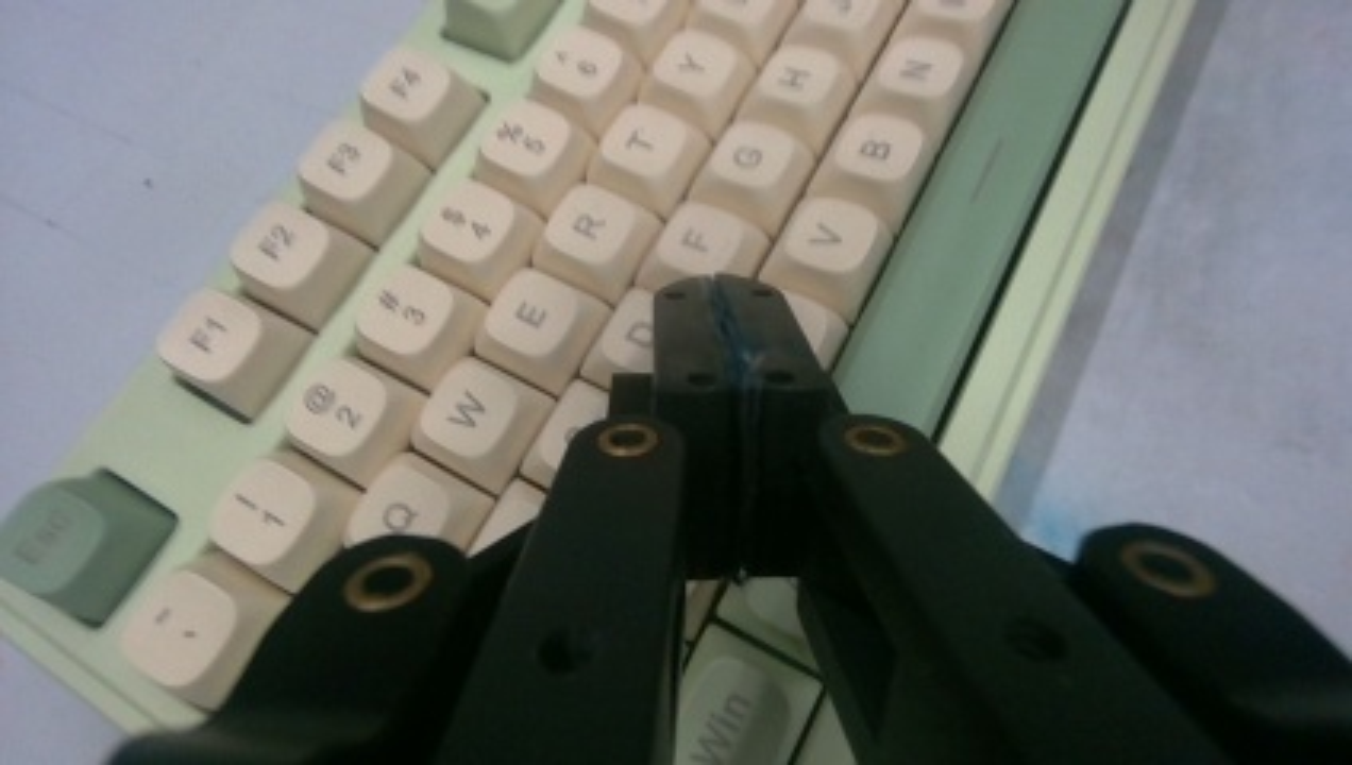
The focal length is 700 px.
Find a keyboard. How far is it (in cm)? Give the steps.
Position in the image: (527, 240)
Opposite edges: (89, 427), (1142, 119)
Span in the image = √((1142 − 89)² + (427 − 119)²) = 1097 px
Actual span ≈ 19.5 cm
Distance from the camera = focal length × actual span / span in the image = 700 × 19.5 / 1097 = 12.4 cm
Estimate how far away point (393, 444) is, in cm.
11.1
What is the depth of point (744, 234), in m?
0.115
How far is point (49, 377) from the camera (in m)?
0.166
